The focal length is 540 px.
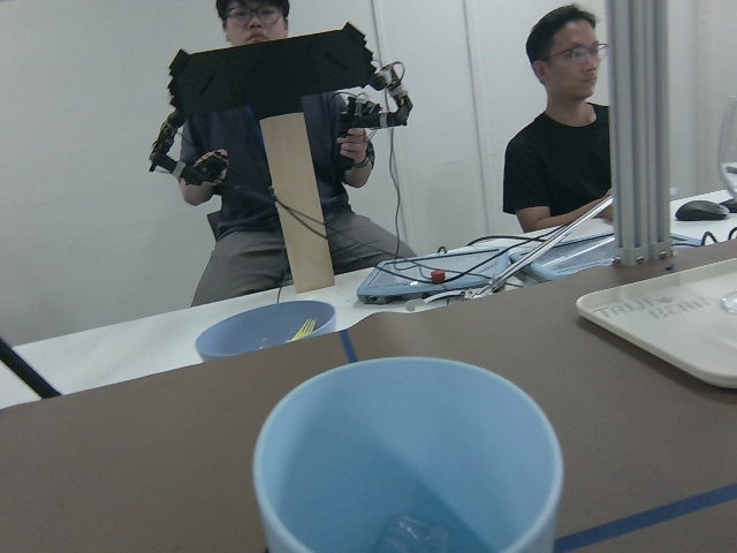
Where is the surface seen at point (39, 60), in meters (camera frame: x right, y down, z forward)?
(-1.325, -0.882, 2.143)

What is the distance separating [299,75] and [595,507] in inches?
41.14

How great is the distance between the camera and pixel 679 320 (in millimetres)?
509

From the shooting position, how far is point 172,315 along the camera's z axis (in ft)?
4.145

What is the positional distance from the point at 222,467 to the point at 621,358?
0.342 meters

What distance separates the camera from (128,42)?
2.192 metres

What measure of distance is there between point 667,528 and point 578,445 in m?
0.084

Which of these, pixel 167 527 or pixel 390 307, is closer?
pixel 167 527

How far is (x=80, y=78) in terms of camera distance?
2187 millimetres

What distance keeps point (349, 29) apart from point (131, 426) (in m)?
0.940

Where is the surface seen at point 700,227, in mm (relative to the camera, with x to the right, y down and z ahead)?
(731, -115, 1178)

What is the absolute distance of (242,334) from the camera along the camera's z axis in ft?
2.608

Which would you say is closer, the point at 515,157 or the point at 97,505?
the point at 97,505

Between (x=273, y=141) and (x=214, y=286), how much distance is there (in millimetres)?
440

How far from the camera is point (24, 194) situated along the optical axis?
7.365 feet

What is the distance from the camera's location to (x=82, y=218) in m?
2.314

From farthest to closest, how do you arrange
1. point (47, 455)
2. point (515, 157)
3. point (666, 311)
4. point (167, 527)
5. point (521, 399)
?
1. point (515, 157)
2. point (666, 311)
3. point (47, 455)
4. point (167, 527)
5. point (521, 399)

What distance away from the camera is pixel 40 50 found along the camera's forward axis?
2136 mm

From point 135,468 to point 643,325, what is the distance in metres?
0.472

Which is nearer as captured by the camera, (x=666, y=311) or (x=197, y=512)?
(x=197, y=512)

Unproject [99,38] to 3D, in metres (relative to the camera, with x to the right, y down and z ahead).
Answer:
(-1.095, -0.980, 2.168)

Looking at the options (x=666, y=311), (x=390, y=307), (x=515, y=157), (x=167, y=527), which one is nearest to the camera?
(x=167, y=527)

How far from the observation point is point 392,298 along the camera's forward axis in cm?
103.4
